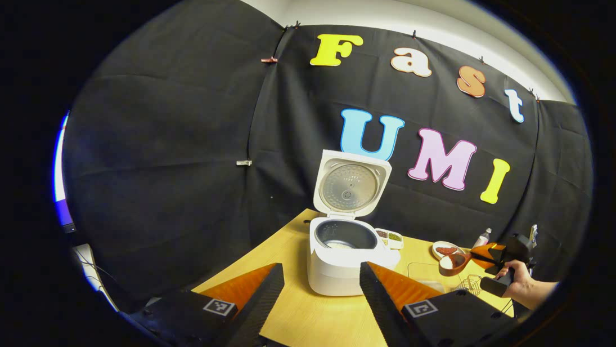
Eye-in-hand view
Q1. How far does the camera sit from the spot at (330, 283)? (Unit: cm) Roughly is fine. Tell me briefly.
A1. From where the picture was taken, the spot at (330, 283) is about 36 cm away.

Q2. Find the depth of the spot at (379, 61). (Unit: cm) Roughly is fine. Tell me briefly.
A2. The z-distance from the camera to the spot at (379, 61) is 76 cm.

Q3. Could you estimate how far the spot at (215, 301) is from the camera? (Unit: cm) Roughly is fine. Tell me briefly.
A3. The spot at (215, 301) sits 6 cm from the camera.

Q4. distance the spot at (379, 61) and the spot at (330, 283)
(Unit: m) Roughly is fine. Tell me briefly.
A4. Between the spot at (379, 61) and the spot at (330, 283), the distance is 1.15 m.

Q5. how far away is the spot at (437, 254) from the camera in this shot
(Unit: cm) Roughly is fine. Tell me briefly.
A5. In camera coordinates, the spot at (437, 254) has a depth of 59 cm.

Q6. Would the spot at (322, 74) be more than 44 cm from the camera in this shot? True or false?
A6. True.

